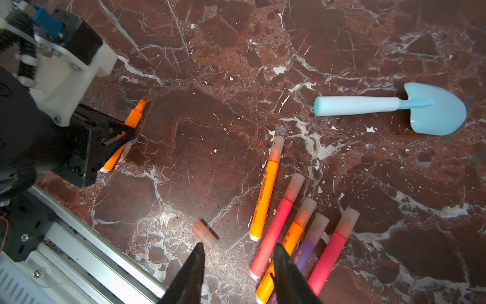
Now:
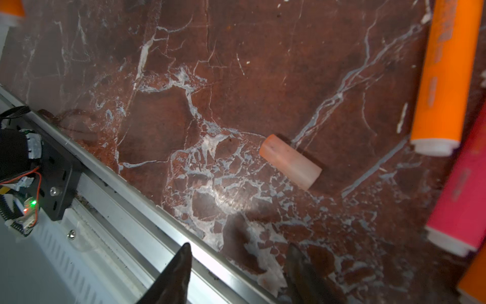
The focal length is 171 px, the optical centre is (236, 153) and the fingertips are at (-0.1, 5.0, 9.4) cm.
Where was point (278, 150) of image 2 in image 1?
[200, 230]
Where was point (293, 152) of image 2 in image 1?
[206, 231]
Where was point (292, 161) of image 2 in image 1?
[205, 236]
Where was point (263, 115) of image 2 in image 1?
[196, 207]
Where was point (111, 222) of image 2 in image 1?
[78, 262]
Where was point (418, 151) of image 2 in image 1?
[250, 237]
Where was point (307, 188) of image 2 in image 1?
[211, 248]
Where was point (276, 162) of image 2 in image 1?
[198, 235]
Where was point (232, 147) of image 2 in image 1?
[177, 222]
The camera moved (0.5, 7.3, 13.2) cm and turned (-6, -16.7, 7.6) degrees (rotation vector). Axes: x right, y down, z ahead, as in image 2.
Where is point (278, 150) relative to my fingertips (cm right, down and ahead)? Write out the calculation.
Same point in image 1: (200, 230)
Lens distortion: small, but non-square pixels can throw off triangulation
Depth by eye ≈ 10.4 cm
Right of the camera = (x − centre x) × depth / focal length = (278 − 236) × 10.4 / 171 = 2.6 cm
Down from the camera = (y − centre y) × depth / focal length = (150 − 153) × 10.4 / 171 = -0.2 cm
From the fingertips = (right, down, depth) − fingertips = (2.6, -0.2, 10.4) − (-0.1, 5.0, 9.4) = (2.7, -5.2, 1.0) cm
If I closed now, would that point be between the fingertips? no
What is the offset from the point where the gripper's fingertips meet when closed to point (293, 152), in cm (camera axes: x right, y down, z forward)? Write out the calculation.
Same point in image 1: (206, 231)
Lens distortion: small, but non-square pixels can throw off triangulation
Depth by eye ≈ 10.3 cm
Right of the camera = (x − centre x) × depth / focal length = (293 − 236) × 10.3 / 171 = 3.4 cm
Down from the camera = (y − centre y) × depth / focal length = (152 − 153) × 10.3 / 171 = -0.1 cm
From the fingertips = (right, down, depth) − fingertips = (3.4, -0.1, 10.3) − (-0.1, 5.0, 9.4) = (3.5, -5.1, 0.9) cm
If I closed now, would that point be between the fingertips? no
